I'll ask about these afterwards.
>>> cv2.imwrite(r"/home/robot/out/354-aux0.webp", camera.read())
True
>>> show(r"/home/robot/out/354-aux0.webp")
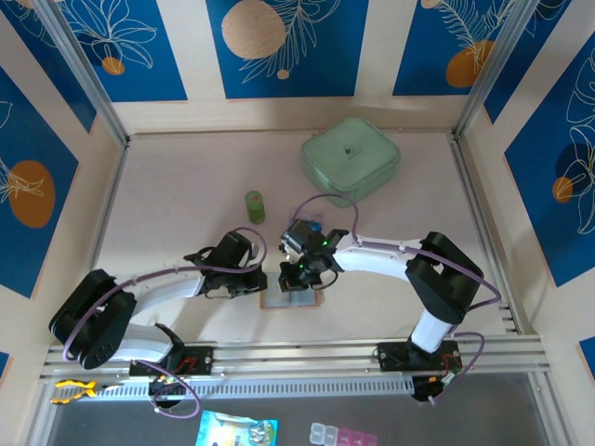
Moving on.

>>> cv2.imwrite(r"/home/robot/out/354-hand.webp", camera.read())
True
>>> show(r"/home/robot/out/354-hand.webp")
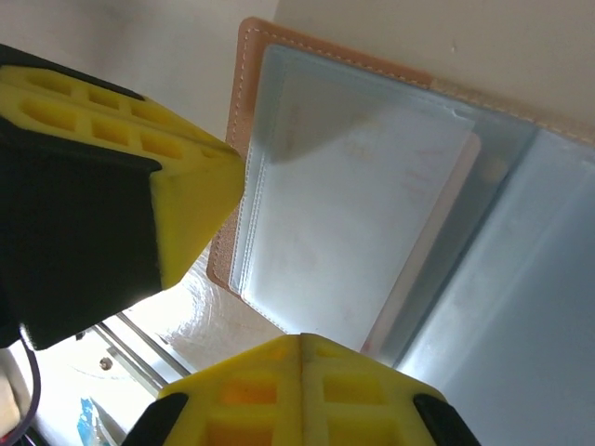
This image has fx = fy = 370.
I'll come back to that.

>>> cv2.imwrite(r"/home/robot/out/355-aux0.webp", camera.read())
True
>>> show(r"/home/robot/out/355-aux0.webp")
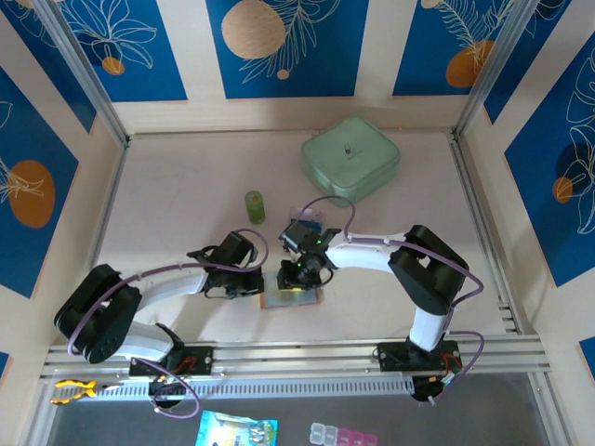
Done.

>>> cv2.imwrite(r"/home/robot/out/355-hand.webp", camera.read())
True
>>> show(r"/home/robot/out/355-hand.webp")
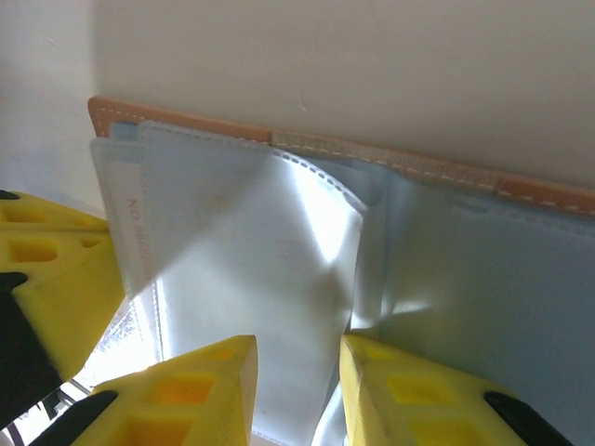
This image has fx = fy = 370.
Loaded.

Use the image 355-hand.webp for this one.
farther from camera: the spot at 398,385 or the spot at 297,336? the spot at 297,336
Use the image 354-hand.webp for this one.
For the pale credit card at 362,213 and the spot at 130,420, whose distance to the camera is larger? Probably the spot at 130,420.
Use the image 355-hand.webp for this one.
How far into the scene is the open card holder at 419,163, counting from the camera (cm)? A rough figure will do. It's 7cm away.
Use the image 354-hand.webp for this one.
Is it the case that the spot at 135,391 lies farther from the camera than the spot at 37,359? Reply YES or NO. NO
